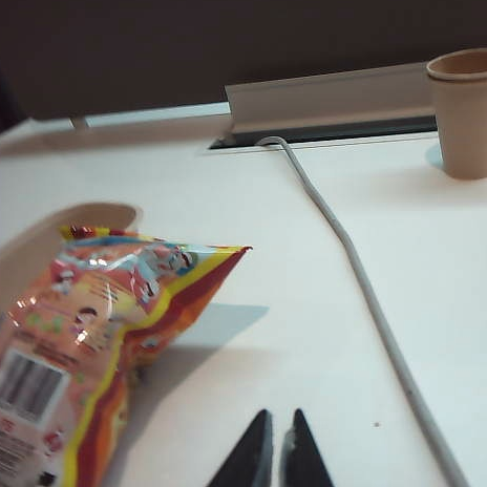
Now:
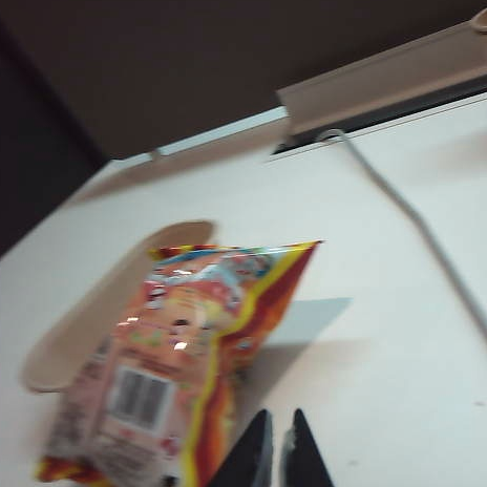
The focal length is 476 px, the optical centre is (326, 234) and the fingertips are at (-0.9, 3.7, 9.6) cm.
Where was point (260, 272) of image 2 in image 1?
[182, 269]
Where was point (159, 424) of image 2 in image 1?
[44, 417]
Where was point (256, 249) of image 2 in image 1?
[182, 245]
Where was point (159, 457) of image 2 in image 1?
[39, 452]
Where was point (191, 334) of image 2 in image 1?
[96, 325]
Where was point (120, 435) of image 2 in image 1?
out of view
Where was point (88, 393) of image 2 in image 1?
out of view
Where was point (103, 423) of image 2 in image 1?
out of view
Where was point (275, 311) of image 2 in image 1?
[190, 311]
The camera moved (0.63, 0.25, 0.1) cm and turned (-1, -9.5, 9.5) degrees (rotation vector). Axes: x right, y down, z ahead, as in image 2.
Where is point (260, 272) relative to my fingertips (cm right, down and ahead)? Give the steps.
In image 1: (182, 269)
Lens distortion: small
Corrected for the turn = (182, 269) rotated by (1, 9.5, -9.5) degrees = (271, 276)
Parallax in x = 271 − 260 = 11 px
Pixels from centre = 271 − 326 = -55 px
Depth = (focal length × move right − pixels from centre × move ahead) / parallax = (476 × 0.63 − (-55) × 0.1) / 11 = (299.88 − (-5.5)) / 11 = 305.38 / 11 = 27.8 cm
Right of the camera = (x − centre x) × depth / focal length = (260 − 326) × 27.8 / 476 = -3.9 cm
Down from the camera = (y − centre y) × depth / focal length = (272 − 234) × 27.8 / 476 = 2.2 cm
Offset = (right, down, depth) − fingertips = (-3.9, 2.2, 27.8) − (-0.9, 3.7, 9.6) = (-3.0, -1.5, 18.2) cm
Between the fingers? no
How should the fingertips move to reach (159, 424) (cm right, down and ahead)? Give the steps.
In image 1: (44, 417)
Lens distortion: small
Corrected for the turn = (44, 417) rotated by (1, 9.5, -9.5) degrees = (173, 429)
Parallax in x = 173 − 159 = 14 px
Pixels from centre = 173 − 326 = -153 px
Depth = (focal length × move right − pixels from centre × move ahead) / parallax = (476 × 0.63 − (-153) × 0.1) / 14 = (299.88 − (-15.3)) / 14 = 315.18 / 14 = 22.5 cm
Right of the camera = (x − centre x) × depth / focal length = (159 − 326) × 22.5 / 476 = -7.9 cm
Down from the camera = (y − centre y) × depth / focal length = (424 − 234) × 22.5 / 476 = 9.0 cm
Offset = (right, down, depth) − fingertips = (-7.9, 9.0, 22.5) − (-0.9, 3.7, 9.6) = (-7.0, 5.3, 12.9) cm
Between the fingers? no
